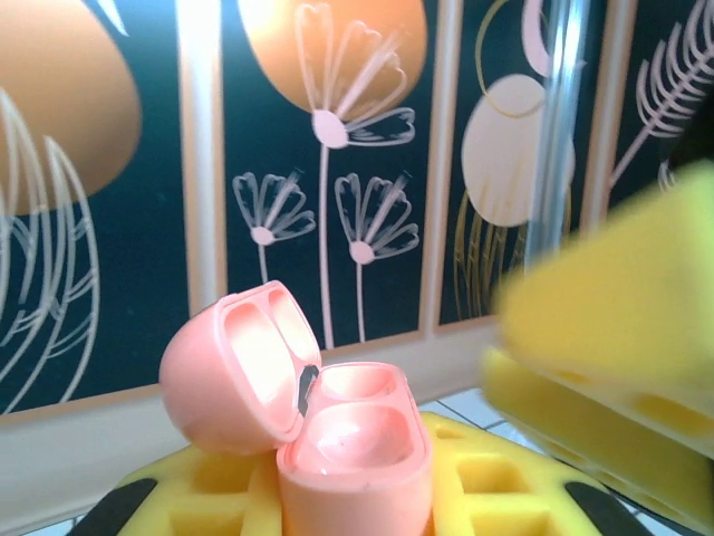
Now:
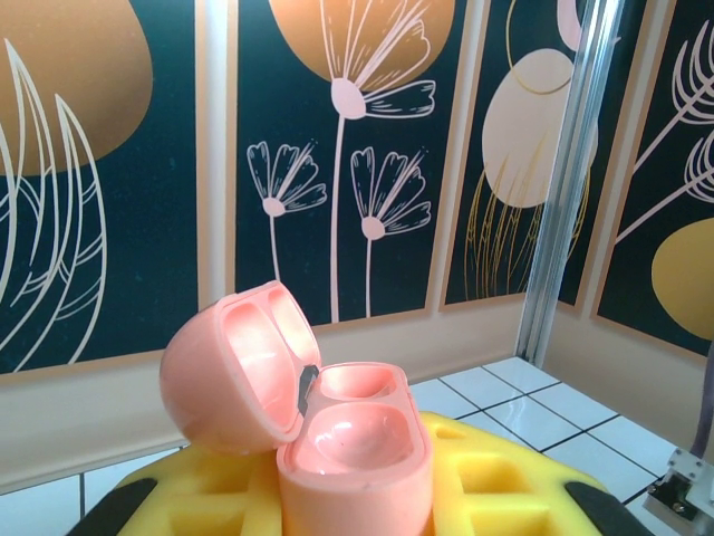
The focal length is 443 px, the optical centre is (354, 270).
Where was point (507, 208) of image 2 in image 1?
[492, 228]
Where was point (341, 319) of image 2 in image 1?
[336, 345]
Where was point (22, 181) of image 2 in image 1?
[14, 220]
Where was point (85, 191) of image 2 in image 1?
[76, 227]
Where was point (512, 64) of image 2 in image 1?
[485, 90]
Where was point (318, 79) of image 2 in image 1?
[300, 112]
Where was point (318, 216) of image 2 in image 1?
[307, 242]
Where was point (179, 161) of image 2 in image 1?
[168, 195]
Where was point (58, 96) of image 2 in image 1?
[50, 138]
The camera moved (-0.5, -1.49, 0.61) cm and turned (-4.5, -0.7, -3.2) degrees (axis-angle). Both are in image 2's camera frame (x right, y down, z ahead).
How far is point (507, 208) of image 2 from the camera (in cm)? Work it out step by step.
In image 1: (492, 228)
Lens distortion: small
With the camera's turn undone = (492, 228) rotated by (4.5, 0.7, 3.2) degrees = (503, 200)
Shift in y = 200 - 208 = -8 px, too small to triangulate
Depth ≈ 74.3 cm
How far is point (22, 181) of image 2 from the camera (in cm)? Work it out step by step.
In image 1: (14, 220)
Lens distortion: small
With the camera's turn undone = (14, 220) rotated by (4.5, 0.7, 3.2) degrees = (22, 166)
Shift in y = 166 - 181 = -15 px
Pixels from centre = 166 - 270 = -104 px
Depth = (focal length · move down - pixels from centre · move ahead) / shift = (443 · (-1.49) - (-104) · 0.61) / (-15) = (-660.07 - (-63.44)) / (-15) = -596.63 / (-15) = 39.8 cm
